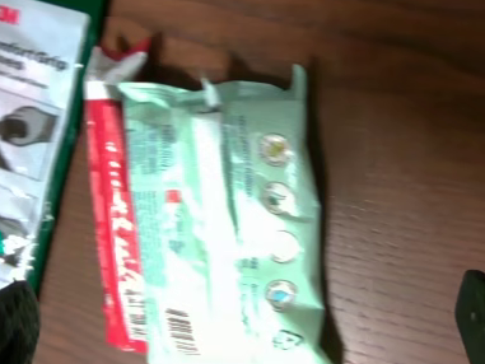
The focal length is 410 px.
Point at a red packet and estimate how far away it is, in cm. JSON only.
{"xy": [113, 68], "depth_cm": 17.7}
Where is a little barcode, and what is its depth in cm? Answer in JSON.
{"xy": [180, 323], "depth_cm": 16.9}
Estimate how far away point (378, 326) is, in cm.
16.5
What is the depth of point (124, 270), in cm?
18.9
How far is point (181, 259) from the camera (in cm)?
16.5
